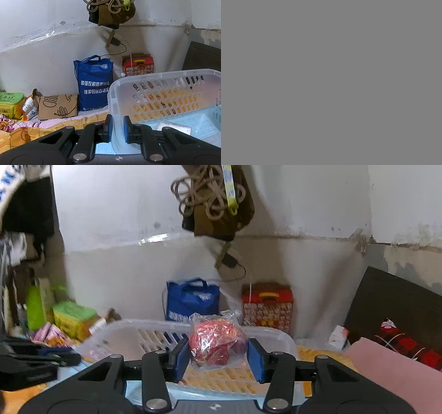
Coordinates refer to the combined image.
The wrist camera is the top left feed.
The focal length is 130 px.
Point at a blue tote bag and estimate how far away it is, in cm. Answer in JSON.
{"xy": [93, 84], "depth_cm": 83.4}
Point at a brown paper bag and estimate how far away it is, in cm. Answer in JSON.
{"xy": [57, 106], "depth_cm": 86.3}
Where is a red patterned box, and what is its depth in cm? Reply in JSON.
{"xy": [139, 68], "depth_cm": 102.2}
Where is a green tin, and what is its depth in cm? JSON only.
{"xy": [7, 101], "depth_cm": 66.4}
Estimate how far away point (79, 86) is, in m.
0.85
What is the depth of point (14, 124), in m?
0.63
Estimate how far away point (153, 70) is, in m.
1.09
